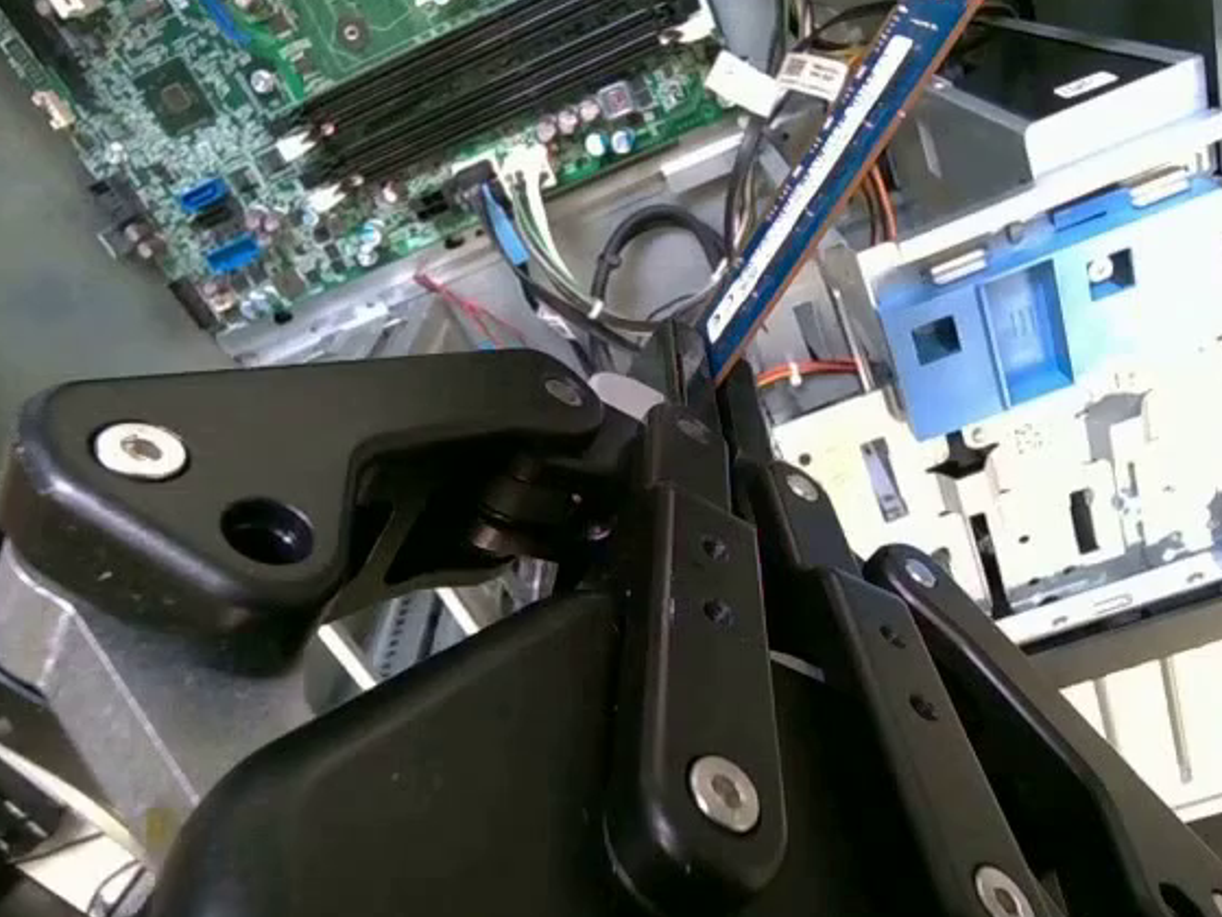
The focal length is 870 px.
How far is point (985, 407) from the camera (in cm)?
22.0
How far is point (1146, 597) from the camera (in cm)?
25.7
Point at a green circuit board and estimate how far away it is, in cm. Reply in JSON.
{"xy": [175, 101], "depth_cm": 31.9}
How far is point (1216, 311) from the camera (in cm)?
21.1
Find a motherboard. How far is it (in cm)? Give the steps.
Pixel: (271, 75)
Edges: (46, 115), (721, 115)
Size in pixels = 721 - 46 = 675 px
Physical size ≈ 25.0 cm
Depth = focal length · physical size / size in pixels = 870 · 25.0 / 675 = 32.2 cm
